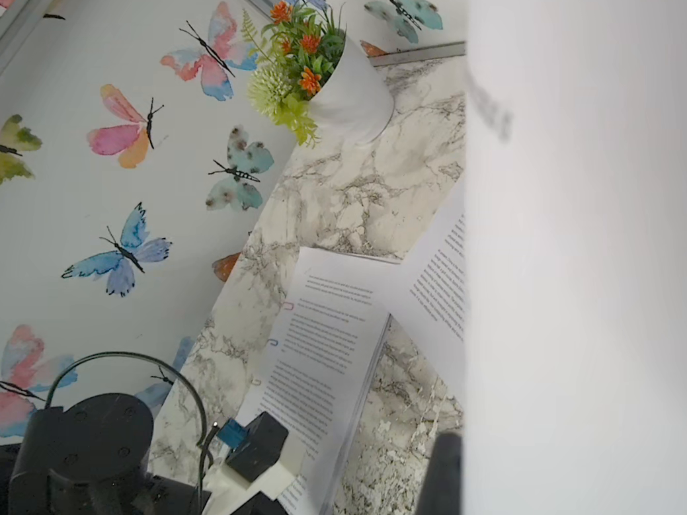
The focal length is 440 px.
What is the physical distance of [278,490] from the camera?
34.7 centimetres

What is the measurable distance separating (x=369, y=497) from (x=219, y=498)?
5.71 inches

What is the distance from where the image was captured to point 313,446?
1.709ft

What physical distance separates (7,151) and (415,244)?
0.594 metres

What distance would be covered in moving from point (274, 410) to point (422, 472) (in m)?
0.245

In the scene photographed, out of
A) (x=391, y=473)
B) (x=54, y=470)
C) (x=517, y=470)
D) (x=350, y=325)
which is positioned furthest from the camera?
(x=350, y=325)

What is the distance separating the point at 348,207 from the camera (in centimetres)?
63.6

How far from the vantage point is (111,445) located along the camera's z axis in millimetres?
346

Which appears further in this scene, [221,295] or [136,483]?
[221,295]

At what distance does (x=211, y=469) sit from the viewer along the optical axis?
1.195ft

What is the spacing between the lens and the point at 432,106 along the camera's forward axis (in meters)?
0.571

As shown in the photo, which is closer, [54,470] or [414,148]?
[54,470]

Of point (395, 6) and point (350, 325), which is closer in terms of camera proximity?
point (350, 325)

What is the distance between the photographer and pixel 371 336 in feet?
1.676

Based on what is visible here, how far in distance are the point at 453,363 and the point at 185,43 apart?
2.215 feet

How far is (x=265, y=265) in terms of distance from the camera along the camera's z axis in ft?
2.480

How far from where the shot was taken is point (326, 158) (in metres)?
0.738

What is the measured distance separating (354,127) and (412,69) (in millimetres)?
127

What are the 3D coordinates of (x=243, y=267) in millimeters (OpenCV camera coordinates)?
(-154, 10, 808)

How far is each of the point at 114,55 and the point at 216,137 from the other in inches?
7.05

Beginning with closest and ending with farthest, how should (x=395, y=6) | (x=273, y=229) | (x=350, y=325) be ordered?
(x=350, y=325) → (x=395, y=6) → (x=273, y=229)

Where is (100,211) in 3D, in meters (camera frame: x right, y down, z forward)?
(-0.363, -0.074, 0.803)

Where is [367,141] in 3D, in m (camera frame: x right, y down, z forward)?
(0.039, -0.163, 0.657)
